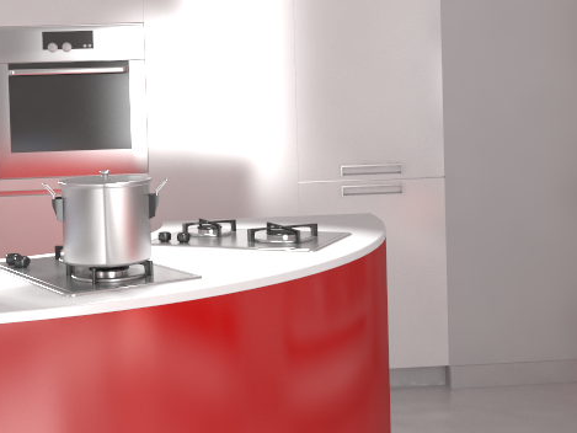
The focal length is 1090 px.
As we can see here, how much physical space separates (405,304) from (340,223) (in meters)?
1.60

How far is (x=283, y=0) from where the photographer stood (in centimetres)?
430

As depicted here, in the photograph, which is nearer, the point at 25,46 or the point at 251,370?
the point at 251,370

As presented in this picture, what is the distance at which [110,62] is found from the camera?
421cm

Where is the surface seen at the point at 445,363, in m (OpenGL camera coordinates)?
(0.64, -0.59, -4.59)

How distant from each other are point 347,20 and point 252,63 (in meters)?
0.42

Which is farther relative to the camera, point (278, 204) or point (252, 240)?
point (278, 204)

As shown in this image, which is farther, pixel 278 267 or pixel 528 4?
pixel 528 4

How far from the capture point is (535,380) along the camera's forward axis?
465 cm

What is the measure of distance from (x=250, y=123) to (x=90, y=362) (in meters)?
2.44

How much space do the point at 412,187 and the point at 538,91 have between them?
65 cm

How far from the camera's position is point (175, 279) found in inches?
85.4

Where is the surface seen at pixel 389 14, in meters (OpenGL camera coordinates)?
(0.41, 0.81, -4.38)

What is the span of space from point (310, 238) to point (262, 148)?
68.3 inches

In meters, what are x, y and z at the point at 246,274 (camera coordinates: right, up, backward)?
(-0.09, -0.12, -2.24)

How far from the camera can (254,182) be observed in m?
4.37

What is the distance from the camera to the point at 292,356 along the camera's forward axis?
90.6 inches

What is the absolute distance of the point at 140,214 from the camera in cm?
216

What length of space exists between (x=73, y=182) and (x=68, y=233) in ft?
0.33

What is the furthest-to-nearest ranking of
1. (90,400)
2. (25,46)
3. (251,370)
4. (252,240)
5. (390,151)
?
(390,151) > (25,46) > (252,240) > (251,370) > (90,400)

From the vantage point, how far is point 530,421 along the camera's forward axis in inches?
164

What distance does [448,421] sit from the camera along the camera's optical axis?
417 cm

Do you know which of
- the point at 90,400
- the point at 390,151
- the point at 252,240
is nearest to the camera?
the point at 90,400
